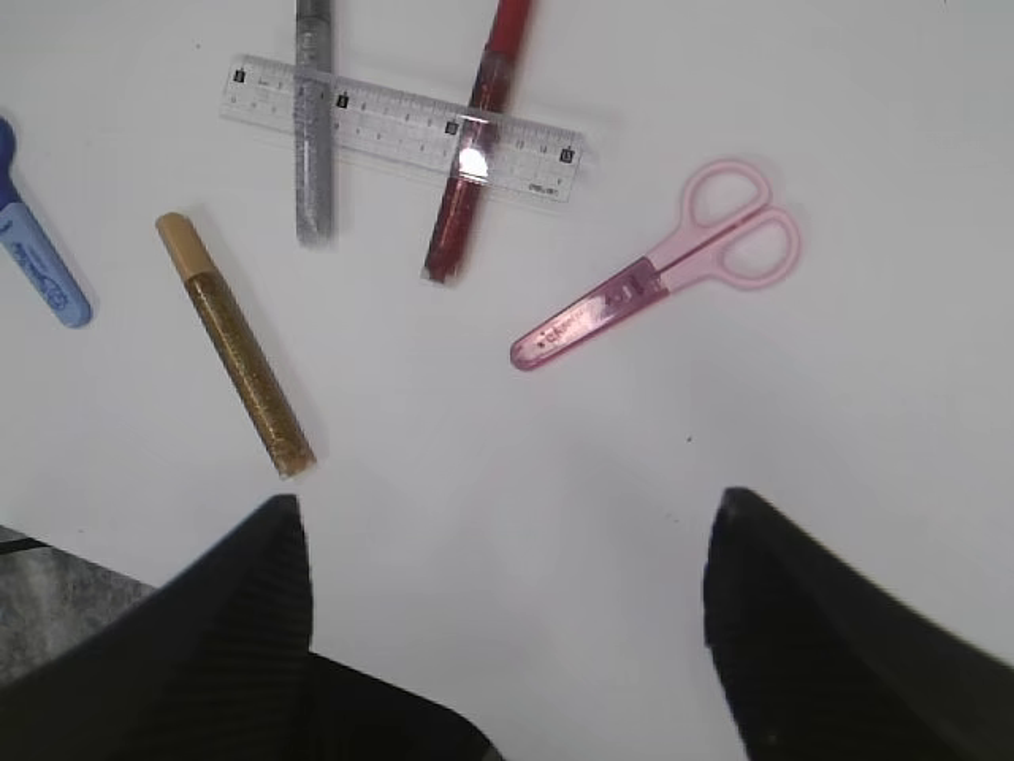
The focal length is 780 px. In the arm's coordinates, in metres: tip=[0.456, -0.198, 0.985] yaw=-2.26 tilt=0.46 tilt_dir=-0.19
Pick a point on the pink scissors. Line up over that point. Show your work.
Pink scissors: at (650, 287)
Going straight down, the gripper lands at: (606, 398)
Error right in the image: about 0.017 m
Error up in the image: about 0.045 m
Image right, in the arm's axes = (cos(yaw), sin(yaw)) = (cos(-2.26), sin(-2.26)) = (-0.636, -0.772)
Image up, in the arm's axes = (-sin(yaw), cos(yaw)) = (0.772, -0.636)
Move = error right * image right + error up * image up = 0.017 * (-0.636, -0.772) + 0.045 * (0.772, -0.636) = (0.024, -0.042) m
Goal = tip + move = (0.456, -0.198) + (0.024, -0.042) = (0.480, -0.240) m
Distance to move = sqrt(0.024^2 + (-0.042)^2) = 0.048 m
Lined up before the move (within 0.02 m)? 0.048 >= 0.02, so no
